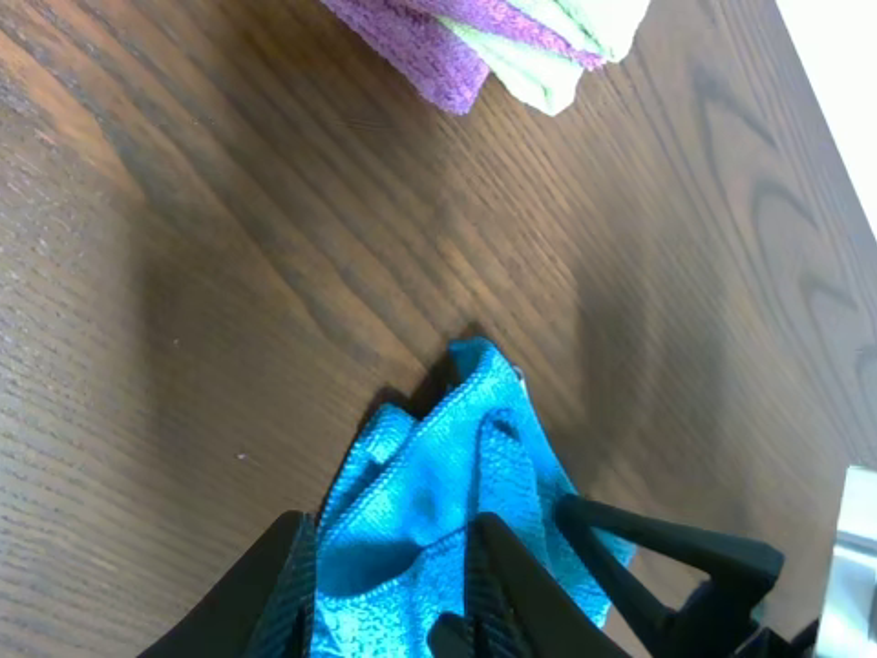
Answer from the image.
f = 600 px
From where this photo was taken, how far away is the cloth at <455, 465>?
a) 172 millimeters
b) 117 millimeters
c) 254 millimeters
c)
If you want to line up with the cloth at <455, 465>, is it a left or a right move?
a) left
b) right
b)
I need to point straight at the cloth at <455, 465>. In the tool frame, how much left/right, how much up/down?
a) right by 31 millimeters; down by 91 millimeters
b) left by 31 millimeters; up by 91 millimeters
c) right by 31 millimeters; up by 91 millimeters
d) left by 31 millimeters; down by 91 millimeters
a)
